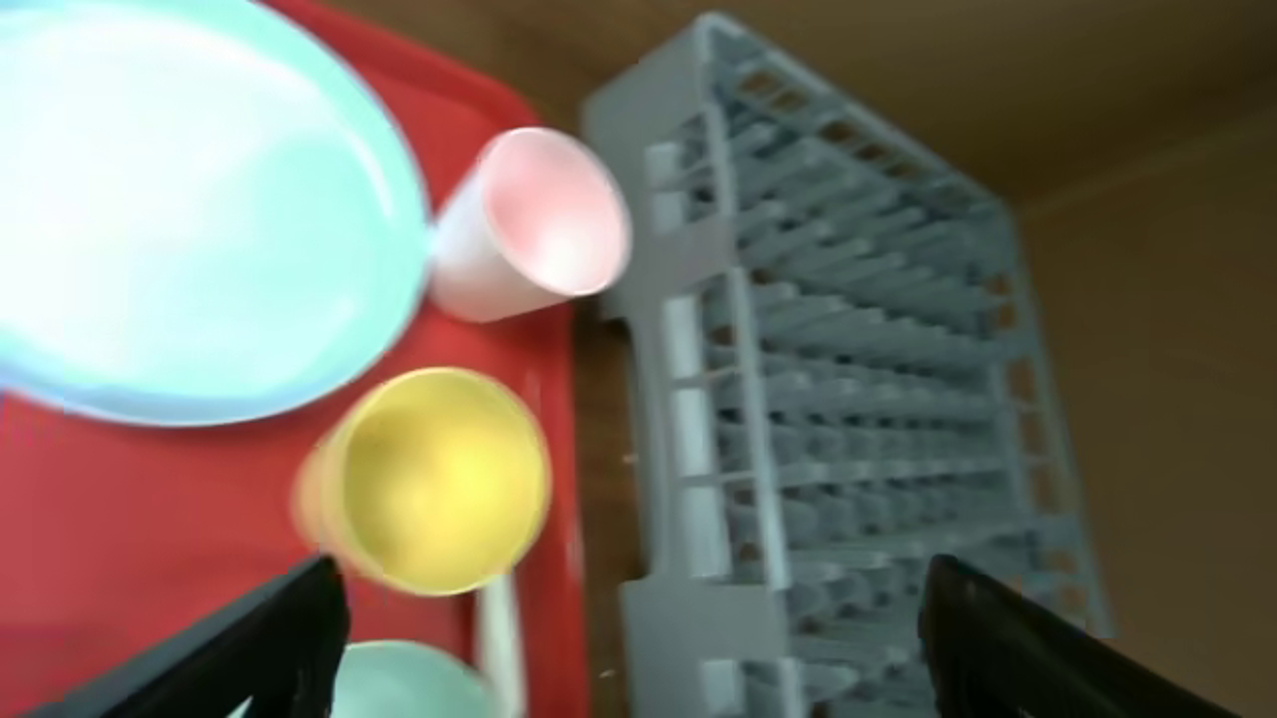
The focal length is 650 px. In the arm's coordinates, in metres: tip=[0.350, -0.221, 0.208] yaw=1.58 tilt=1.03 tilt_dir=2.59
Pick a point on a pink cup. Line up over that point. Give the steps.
Pink cup: at (533, 220)
Where the gripper would land: (265, 591)
Error right in the picture ≈ 0.065 m
Error up in the picture ≈ 0.161 m
Picture right, in the arm's axes = (cos(yaw), sin(yaw)) = (cos(1.58), sin(1.58)) = (-0.009, 1.000)
Picture up, in the arm's axes = (-sin(yaw), cos(yaw)) = (-1.000, -0.009)
Move = error right * picture right + error up * picture up = 0.065 * (-0.009, 1.000) + 0.161 * (-1.000, -0.009) = (-0.162, 0.064) m
Target = tip + move = (0.350, -0.221) + (-0.162, 0.064) = (0.188, -0.157) m
Distance to move = sqrt((-0.162)^2 + 0.064^2) = 0.174 m
Already lined up (within 0.02 m)? 0.174 >= 0.02, so no
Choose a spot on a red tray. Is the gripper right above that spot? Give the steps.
Red tray: at (144, 527)
Where the gripper would land: (265, 591)
Error right in the picture ≈ -0.042 m
Error up in the picture ≈ 0.020 m
Picture right, in the arm's axes = (cos(yaw), sin(yaw)) = (cos(1.58), sin(1.58)) = (-0.009, 1.000)
Picture up, in the arm's axes = (-sin(yaw), cos(yaw)) = (-1.000, -0.009)
Move = error right * picture right + error up * picture up = -0.042 * (-0.009, 1.000) + 0.020 * (-1.000, -0.009) = (-0.020, -0.042) m
Target = tip + move = (0.350, -0.221) + (-0.020, -0.042) = (0.330, -0.263) m
Distance to move = sqrt((-0.020)^2 + (-0.042)^2) = 0.047 m
Lined up (within 0.02 m)? 0.047 >= 0.02, so no
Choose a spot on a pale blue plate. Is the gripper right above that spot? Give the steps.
Pale blue plate: at (214, 236)
Where the gripper would land: (265, 591)
Error right in the picture ≈ -0.046 m
Error up in the picture ≈ 0.135 m
Picture right, in the arm's axes = (cos(yaw), sin(yaw)) = (cos(1.58), sin(1.58)) = (-0.009, 1.000)
Picture up, in the arm's axes = (-sin(yaw), cos(yaw)) = (-1.000, -0.009)
Move = error right * picture right + error up * picture up = -0.046 * (-0.009, 1.000) + 0.135 * (-1.000, -0.009) = (-0.135, -0.047) m
Target = tip + move = (0.350, -0.221) + (-0.135, -0.047) = (0.215, -0.268) m
Distance to move = sqrt((-0.135)^2 + (-0.047)^2) = 0.143 m
Lined up (within 0.02 m)? 0.143 >= 0.02, so no
